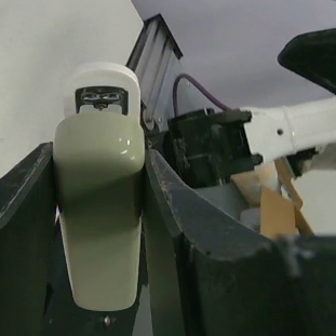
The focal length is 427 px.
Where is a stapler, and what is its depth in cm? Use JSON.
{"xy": [99, 201], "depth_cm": 13.4}
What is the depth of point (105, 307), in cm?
17.6
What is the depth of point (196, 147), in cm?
44.2
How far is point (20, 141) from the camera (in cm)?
38.6
